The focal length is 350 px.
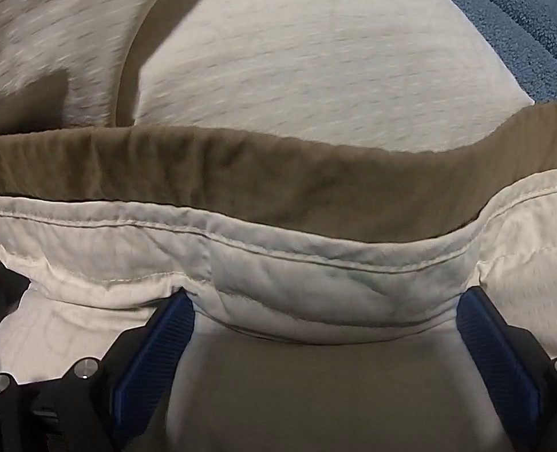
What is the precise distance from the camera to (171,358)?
0.329 feet

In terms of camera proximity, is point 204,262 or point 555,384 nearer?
point 555,384

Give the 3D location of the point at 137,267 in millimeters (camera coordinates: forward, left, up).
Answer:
(113, 48, -14)

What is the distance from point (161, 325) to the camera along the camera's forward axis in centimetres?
9.7

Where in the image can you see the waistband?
[272,185]

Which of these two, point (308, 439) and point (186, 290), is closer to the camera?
point (308, 439)

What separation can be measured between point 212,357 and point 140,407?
38mm

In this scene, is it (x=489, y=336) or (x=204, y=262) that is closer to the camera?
(x=489, y=336)

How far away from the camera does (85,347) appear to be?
0.364ft

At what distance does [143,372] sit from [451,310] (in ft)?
0.32

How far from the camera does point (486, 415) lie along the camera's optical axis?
3.37 inches

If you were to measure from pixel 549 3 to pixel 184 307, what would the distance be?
25.3cm

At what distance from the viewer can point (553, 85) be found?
11.7cm

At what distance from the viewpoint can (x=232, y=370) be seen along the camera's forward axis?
0.11m

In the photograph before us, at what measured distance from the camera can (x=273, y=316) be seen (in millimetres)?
110

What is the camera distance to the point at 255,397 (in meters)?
0.10

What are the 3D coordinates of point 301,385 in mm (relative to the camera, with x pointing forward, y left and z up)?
(104, -6, -50)

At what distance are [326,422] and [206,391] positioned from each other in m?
0.04
